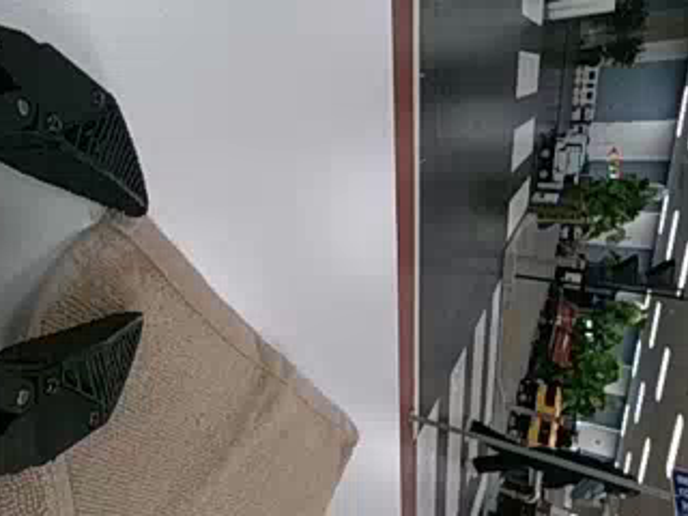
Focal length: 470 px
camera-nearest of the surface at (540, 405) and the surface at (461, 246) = surface at (461, 246)
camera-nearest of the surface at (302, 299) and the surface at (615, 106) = surface at (302, 299)
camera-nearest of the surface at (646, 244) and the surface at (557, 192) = surface at (557, 192)
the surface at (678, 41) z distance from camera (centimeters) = 1243
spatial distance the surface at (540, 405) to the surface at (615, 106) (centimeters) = 917
